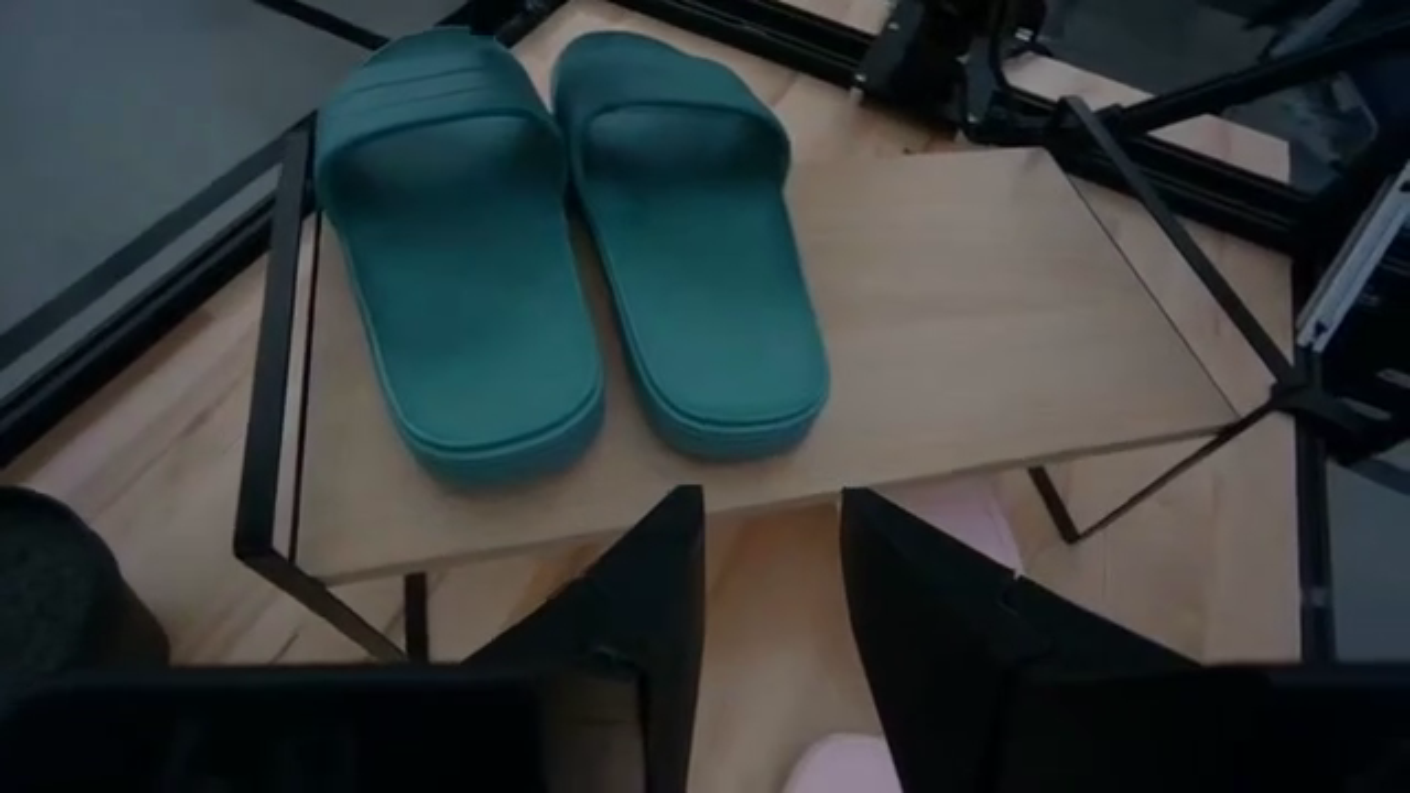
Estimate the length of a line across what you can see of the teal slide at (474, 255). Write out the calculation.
Actual span ≈ 8.7 cm
Edge pixels: (358, 294), (565, 226)
Apparent span = sqrt((565 - 358)^2 + (294 - 226)^2) = 218 px
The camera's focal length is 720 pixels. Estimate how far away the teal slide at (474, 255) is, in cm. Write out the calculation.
Distance = focal length * actual span / apparent span = 720 * 8.7 / 218 = 28.7 cm
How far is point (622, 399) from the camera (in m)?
0.305
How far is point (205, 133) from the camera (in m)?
1.839
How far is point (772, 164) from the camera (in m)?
0.331
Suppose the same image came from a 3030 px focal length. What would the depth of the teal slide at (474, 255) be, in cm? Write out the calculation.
Distance = focal length * actual span / apparent span = 3030 * 8.7 / 218 = 120.9 cm
